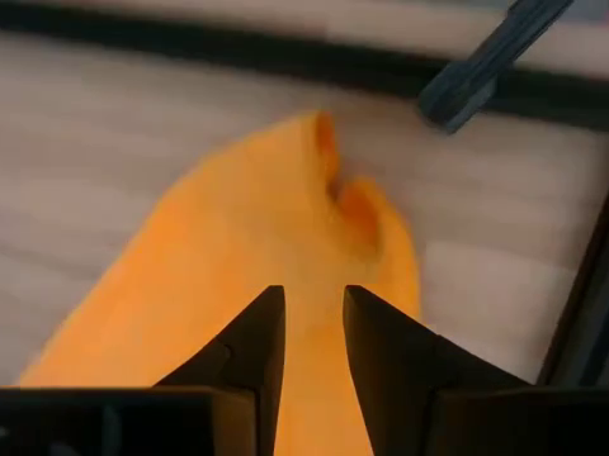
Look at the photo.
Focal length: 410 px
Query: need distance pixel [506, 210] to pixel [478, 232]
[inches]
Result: 0.6 in.
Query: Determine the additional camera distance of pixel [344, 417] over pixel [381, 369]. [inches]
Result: 6.0 in.
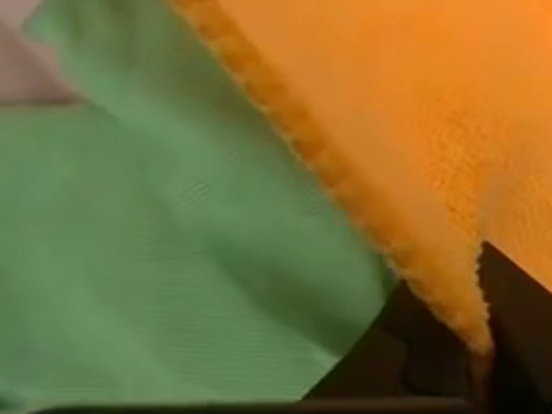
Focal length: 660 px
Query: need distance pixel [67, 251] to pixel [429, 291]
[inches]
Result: 8.6 in.
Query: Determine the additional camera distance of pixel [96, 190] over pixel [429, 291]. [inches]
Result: 7.1 in.
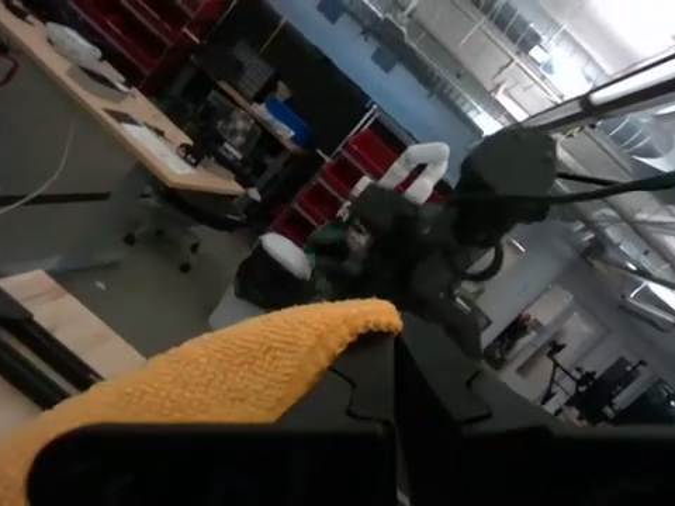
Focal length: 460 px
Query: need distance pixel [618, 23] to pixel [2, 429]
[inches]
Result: 140.4 in.
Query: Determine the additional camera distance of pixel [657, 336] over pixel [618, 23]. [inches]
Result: 71.7 in.
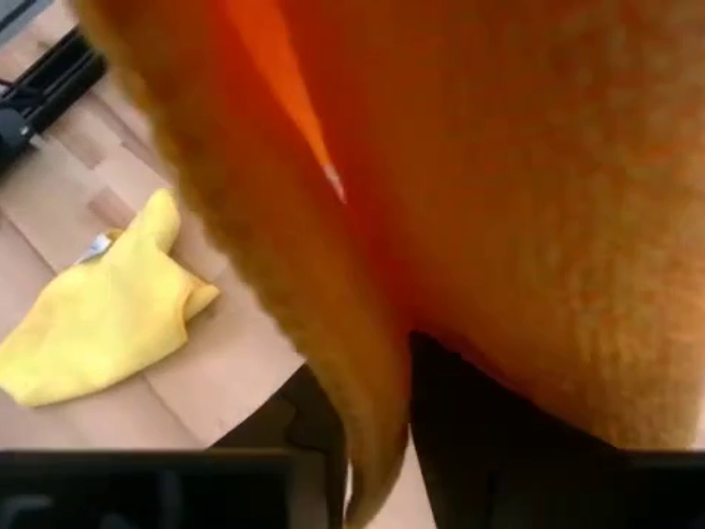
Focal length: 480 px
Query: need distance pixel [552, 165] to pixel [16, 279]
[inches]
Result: 20.9 in.
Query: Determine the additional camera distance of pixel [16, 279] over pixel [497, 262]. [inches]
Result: 15.0 in.
